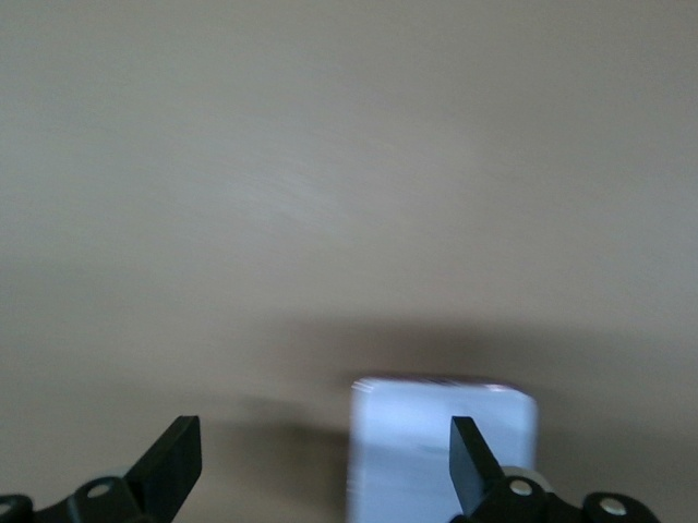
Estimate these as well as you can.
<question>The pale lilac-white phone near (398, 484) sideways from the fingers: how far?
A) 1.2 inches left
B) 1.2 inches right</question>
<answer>B) 1.2 inches right</answer>
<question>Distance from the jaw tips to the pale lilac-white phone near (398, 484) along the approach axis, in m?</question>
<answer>0.017 metres.</answer>
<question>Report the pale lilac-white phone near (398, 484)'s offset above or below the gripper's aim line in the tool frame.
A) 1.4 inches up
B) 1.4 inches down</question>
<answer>B) 1.4 inches down</answer>
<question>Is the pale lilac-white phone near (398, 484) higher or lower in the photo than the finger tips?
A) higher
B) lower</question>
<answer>B) lower</answer>
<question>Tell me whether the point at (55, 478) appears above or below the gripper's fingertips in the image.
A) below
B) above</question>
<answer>A) below</answer>
